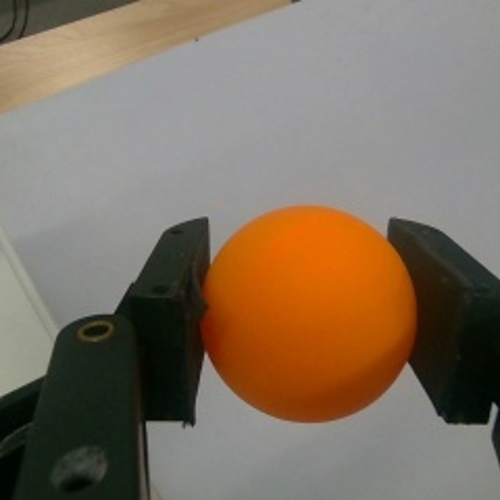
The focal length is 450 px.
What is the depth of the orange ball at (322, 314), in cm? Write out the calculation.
True size: about 4.0 cm
Edges: (207, 314), (415, 314)
Apparent size = 415 - 207 = 208 px
Distance = focal length * true size / apparent size = 450 * 4.0 / 208 = 8.7 cm
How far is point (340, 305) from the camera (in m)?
0.080
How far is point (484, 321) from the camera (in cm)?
7.4
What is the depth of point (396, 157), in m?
0.313
